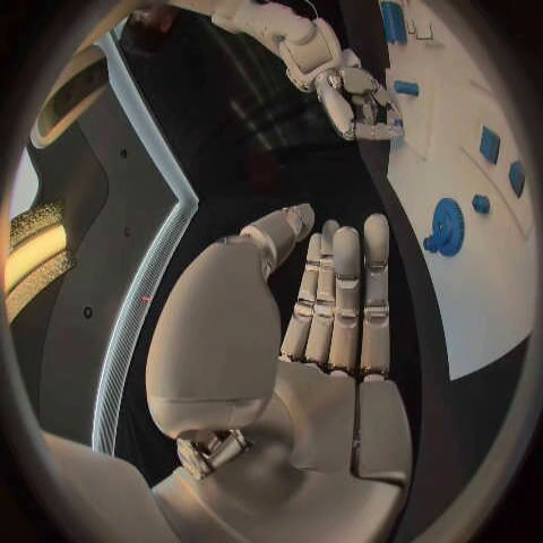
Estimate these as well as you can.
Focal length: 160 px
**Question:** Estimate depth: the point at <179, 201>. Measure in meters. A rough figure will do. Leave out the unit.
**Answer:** 1.44

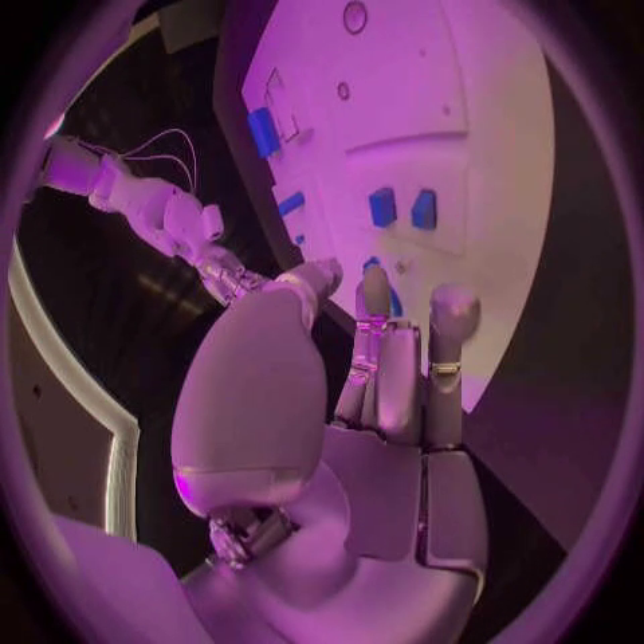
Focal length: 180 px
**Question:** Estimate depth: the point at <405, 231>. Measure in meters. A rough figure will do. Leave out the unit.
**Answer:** 0.14

